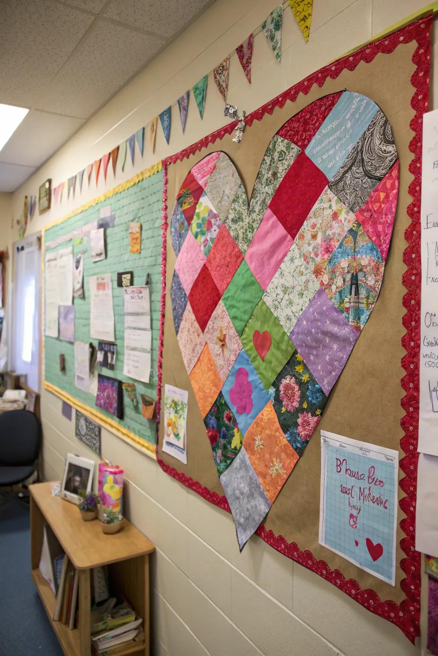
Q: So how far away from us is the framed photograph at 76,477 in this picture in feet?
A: 9.3 ft.
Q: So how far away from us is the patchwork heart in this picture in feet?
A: 5.2 ft.
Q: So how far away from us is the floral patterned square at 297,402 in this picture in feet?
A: 5.0 ft.
